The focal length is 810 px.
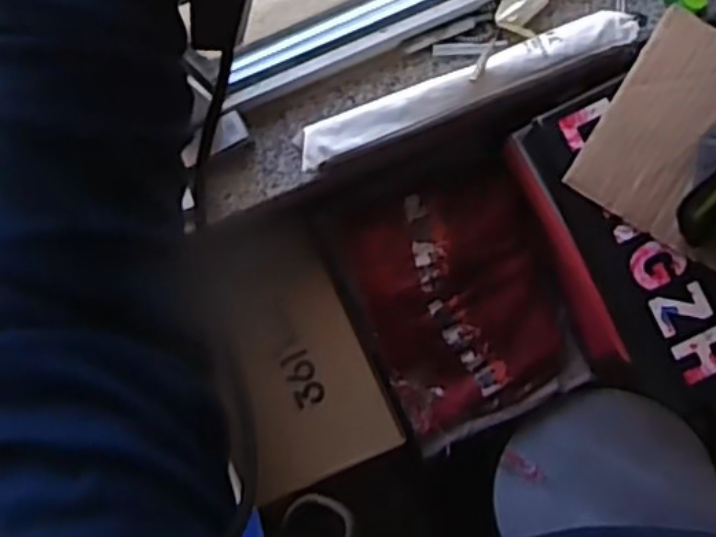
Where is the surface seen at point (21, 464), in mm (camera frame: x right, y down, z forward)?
(-103, 60, 250)

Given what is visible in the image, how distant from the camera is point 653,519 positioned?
40.50 inches

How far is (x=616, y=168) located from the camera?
717 millimetres

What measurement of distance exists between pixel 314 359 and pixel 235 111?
320mm

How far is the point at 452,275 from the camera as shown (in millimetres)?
965

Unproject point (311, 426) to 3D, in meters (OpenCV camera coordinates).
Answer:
(-0.056, 0.189, 0.977)

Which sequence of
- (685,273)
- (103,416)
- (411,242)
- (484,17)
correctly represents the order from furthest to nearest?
(411,242)
(484,17)
(685,273)
(103,416)

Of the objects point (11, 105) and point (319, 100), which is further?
point (319, 100)

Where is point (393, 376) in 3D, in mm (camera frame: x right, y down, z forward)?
(44, 134, 1004)

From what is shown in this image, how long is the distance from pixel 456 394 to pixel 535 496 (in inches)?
7.26

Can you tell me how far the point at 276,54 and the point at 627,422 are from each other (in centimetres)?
63.3

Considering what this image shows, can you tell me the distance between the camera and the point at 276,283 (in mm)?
986

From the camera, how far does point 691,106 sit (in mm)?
712

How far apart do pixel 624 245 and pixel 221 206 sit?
40.3cm

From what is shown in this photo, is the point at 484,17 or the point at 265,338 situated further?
the point at 265,338

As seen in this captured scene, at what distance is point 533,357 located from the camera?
1.00 meters

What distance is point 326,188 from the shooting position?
96.8 centimetres

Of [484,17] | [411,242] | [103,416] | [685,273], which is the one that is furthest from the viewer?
[411,242]

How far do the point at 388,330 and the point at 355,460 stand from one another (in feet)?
0.53

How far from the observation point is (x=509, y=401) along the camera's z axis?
100.7cm

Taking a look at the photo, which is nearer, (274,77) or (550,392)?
(274,77)

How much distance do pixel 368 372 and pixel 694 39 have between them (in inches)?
19.97

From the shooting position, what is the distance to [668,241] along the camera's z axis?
0.72 metres
